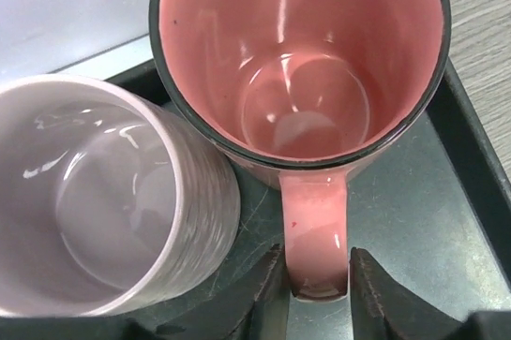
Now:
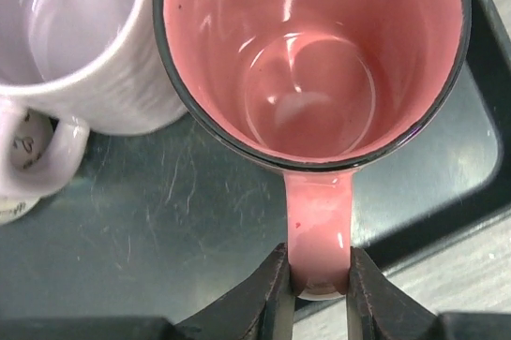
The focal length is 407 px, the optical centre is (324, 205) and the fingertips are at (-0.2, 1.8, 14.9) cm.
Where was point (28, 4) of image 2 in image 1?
[59, 174]
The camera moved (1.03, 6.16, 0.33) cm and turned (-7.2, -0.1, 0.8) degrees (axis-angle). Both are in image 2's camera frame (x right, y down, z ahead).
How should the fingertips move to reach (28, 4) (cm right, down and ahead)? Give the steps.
Same point in image 1: (59, 174)
Lens distortion: small
Corrected for the turn = (59, 174) rotated by (7.2, 0.1, -0.8) degrees = (55, 126)
Parallax in y = 126 - 4 = 122 px
Pixels from centre = 126 - 205 = -79 px
Depth = (focal length × move down - pixels from centre × move ahead) / parallax = (407 × 6.16 - (-79) × 0.33) / 122 = (2507.12 - (-26.07)) / 122 = 2533.19 / 122 = 20.8 cm
Right of the camera ≈ -15.4 cm
Down from the camera ≈ -10.4 cm
From the fingertips = (right, down, depth) - fingertips = (-15.4, -10.4, 20.8) - (-0.2, 1.8, 14.9) = (-15.2, -12.2, 5.9) cm
If I closed now, would that point be between the fingertips? no
